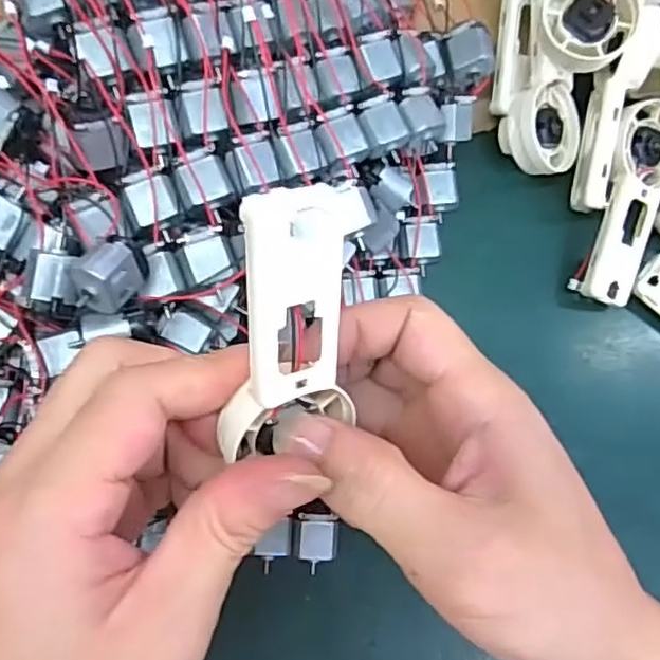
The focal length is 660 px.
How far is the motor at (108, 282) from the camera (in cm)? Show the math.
Endpoints: (108, 241), (108, 315)
Real size ≈ 2.4 cm
Size in pixels = 315 − 241 = 74 px
Depth = focal length × real size / size in pixels = 660 × 2.4 / 74 = 21.4 cm
